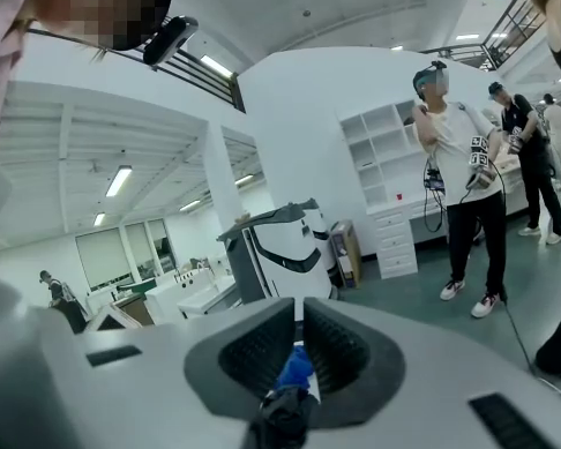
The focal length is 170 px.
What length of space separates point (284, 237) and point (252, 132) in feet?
7.353

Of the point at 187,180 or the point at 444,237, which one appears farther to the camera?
the point at 187,180

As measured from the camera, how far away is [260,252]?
125.3 centimetres

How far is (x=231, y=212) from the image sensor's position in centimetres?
192.0

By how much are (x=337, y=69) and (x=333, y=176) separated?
5.346 ft

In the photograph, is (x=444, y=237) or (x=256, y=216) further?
(x=444, y=237)

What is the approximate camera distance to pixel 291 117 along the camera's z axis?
2.342 metres

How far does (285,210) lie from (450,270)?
5.684 ft

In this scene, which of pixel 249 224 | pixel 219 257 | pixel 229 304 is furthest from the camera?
pixel 219 257

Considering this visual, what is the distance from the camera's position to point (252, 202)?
5.617m

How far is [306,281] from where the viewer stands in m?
1.236

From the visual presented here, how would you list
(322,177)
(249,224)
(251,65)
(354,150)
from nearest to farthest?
(249,224)
(354,150)
(322,177)
(251,65)

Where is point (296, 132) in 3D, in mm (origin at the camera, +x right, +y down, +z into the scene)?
(214, -1362, 2352)

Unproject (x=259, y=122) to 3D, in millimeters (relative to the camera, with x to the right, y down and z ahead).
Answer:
(-378, -1670, 2606)

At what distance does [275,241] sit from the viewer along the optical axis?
1.219 meters

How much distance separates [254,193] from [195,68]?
384.2 centimetres

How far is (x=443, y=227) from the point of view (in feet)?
5.669

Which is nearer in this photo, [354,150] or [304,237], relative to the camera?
[304,237]

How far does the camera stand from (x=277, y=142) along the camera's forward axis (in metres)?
2.518

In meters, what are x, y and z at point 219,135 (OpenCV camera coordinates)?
(-0.784, -1.108, 1.997)

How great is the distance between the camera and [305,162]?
2.372 metres

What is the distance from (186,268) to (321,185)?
4.739 m

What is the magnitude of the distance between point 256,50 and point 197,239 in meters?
6.580
